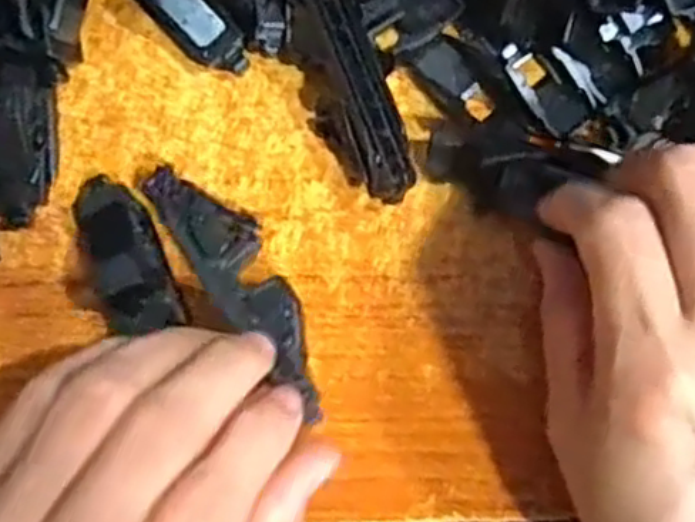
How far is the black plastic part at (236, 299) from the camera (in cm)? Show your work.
Endpoints: (165, 165), (315, 421)
Physical span ~ 8.3 cm
Span in pixels = sqrt((315 - 165)**2 + (421 - 165)**2) = 297 px
Focal length ~ 900 px
Depth = focal length * physical span / span in pixels = 900 * 8.3 / 297 = 25.2 cm
